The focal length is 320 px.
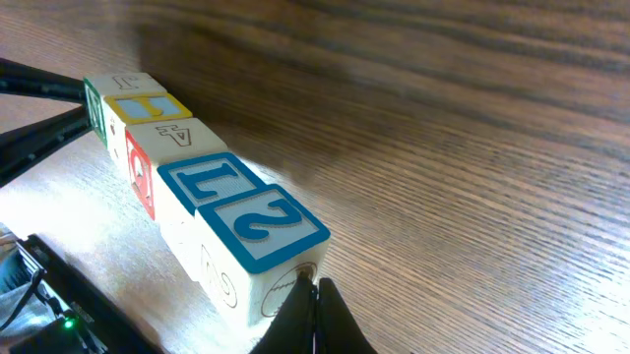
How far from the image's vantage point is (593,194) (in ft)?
0.278

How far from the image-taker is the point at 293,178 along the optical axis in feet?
0.470

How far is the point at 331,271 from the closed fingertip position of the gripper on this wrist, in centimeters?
5.7

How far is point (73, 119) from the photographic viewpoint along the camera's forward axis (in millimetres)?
170

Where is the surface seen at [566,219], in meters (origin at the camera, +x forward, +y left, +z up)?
(0.090, -0.073, -0.012)

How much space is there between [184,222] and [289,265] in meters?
0.039

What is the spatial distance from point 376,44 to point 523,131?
51 mm

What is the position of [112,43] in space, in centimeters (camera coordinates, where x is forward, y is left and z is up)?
(18.6, 11.8, 7.8)

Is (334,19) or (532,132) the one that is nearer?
(532,132)

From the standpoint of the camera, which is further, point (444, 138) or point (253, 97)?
point (253, 97)

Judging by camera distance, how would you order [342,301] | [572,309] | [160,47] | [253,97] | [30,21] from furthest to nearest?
1. [30,21]
2. [160,47]
3. [253,97]
4. [572,309]
5. [342,301]

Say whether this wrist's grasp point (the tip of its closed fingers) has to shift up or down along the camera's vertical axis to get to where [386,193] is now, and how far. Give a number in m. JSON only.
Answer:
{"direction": "up", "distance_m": 0.028}

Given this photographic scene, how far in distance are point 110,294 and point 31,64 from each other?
0.817ft

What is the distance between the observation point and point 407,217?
0.389ft

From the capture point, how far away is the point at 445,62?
9.4 cm

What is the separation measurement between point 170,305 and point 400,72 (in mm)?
269

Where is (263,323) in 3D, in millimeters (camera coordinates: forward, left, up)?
(95, 15, -44)

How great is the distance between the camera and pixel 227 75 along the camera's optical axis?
0.471 ft

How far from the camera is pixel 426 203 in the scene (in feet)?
0.367

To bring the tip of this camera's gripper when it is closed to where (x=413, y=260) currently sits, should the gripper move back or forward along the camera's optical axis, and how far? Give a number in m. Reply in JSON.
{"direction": "forward", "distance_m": 0.028}

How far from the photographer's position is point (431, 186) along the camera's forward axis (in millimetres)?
109

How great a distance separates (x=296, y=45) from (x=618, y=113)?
97 millimetres

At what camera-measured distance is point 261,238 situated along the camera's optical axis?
91mm

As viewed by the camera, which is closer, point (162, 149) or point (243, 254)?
point (243, 254)

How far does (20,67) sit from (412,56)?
0.583 feet

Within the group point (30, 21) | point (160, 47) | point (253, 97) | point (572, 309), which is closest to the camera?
point (572, 309)

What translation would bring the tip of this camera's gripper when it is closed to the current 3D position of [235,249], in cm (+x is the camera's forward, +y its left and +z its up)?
(-0.9, 2.0, 1.5)
